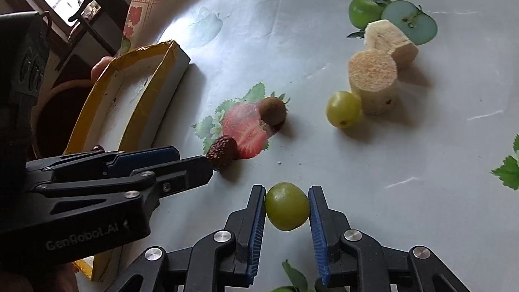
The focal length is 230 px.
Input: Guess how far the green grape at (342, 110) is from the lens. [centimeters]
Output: about 15.0 centimeters
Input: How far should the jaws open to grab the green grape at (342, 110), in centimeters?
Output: about 2.3 centimeters
